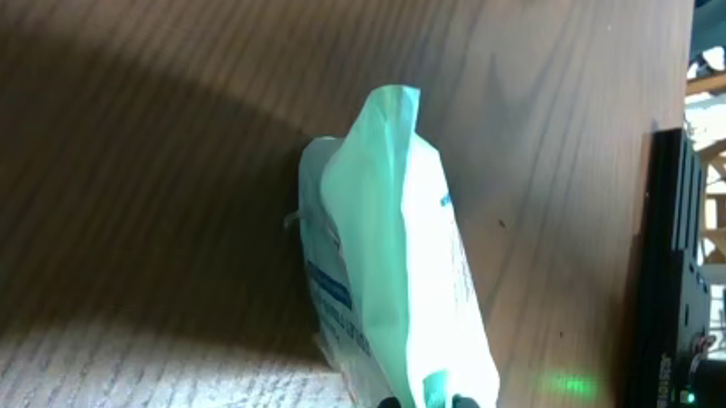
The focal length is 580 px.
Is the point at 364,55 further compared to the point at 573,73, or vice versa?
the point at 573,73

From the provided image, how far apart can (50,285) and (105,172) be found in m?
0.028

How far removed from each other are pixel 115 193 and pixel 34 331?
1.37 inches

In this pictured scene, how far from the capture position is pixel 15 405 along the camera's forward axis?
0.123 metres

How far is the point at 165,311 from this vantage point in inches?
5.79

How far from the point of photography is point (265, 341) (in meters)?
0.166

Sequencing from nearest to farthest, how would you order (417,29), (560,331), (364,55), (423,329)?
(423,329) < (364,55) < (417,29) < (560,331)

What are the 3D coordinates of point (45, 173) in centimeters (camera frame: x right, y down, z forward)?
(-6.9, -0.6, 13.2)

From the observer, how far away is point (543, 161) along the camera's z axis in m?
0.295

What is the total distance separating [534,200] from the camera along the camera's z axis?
0.929ft

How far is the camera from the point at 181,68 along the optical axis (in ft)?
0.514

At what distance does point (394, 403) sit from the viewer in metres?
0.089

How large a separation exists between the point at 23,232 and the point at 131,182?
26 millimetres

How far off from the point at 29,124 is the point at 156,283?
0.147 feet

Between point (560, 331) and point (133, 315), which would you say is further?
point (560, 331)

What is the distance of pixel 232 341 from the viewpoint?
159mm

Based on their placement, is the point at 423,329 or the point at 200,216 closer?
the point at 423,329

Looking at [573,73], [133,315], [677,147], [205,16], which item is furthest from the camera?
[677,147]

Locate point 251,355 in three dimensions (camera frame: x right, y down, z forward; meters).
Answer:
(-0.031, 0.042, 0.162)

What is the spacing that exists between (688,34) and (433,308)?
548 mm

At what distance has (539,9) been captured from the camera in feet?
1.008

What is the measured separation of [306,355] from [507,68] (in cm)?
17.5

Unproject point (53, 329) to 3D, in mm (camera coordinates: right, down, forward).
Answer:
(-67, 27, 130)
